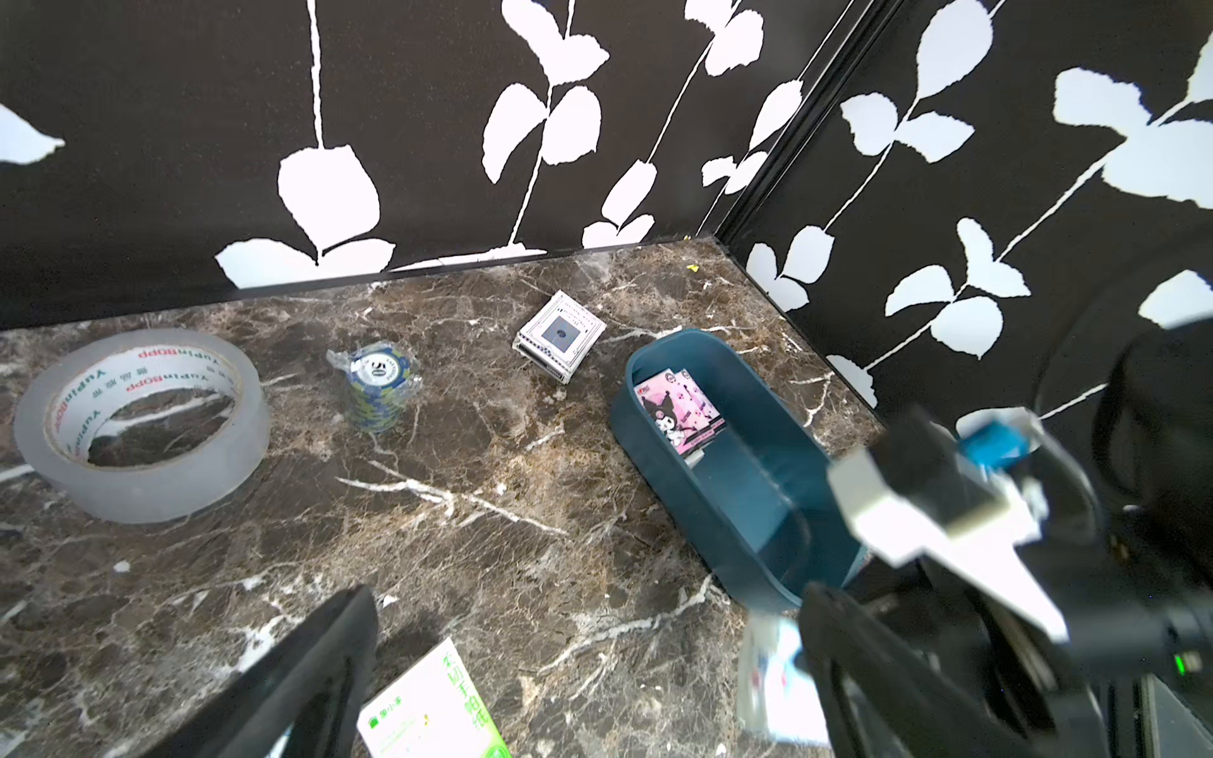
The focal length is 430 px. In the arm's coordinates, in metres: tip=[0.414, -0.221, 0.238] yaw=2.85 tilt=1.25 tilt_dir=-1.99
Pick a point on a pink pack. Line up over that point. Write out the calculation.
Pink pack: at (683, 410)
Where the gripper would land: (460, 717)
Gap right in the image ~ 0.147 m
Gap up in the image ~ 0.208 m
Image right, in the arm's axes = (cos(yaw), sin(yaw)) = (cos(2.85), sin(2.85)) = (-0.958, 0.287)
Image up, in the arm's axes = (-sin(yaw), cos(yaw)) = (-0.287, -0.958)
Move = gap right * image right + gap up * image up = 0.147 * (-0.958, 0.287) + 0.208 * (-0.287, -0.958) = (-0.201, -0.157) m
Goal = tip + move = (0.414, -0.221) + (-0.201, -0.157) = (0.213, -0.378) m
Distance to move = sqrt((-0.201)**2 + (-0.157)**2) = 0.255 m
Lined up before moving (within 0.02 m)? 0.255 >= 0.02, so no
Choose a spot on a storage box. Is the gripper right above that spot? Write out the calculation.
Storage box: at (721, 521)
Where the gripper would land: (460, 717)
Gap right in the image ~ 0.167 m
Gap up in the image ~ 0.116 m
Image right, in the arm's axes = (cos(yaw), sin(yaw)) = (cos(2.85), sin(2.85)) = (-0.958, 0.287)
Image up, in the arm's axes = (-sin(yaw), cos(yaw)) = (-0.287, -0.958)
Move = gap right * image right + gap up * image up = 0.167 * (-0.958, 0.287) + 0.116 * (-0.287, -0.958) = (-0.193, -0.063) m
Goal = tip + move = (0.414, -0.221) + (-0.193, -0.063) = (0.221, -0.284) m
Distance to move = sqrt((-0.193)**2 + (-0.063)**2) = 0.203 m
Lined up (within 0.02 m)? 0.203 >= 0.02, so no
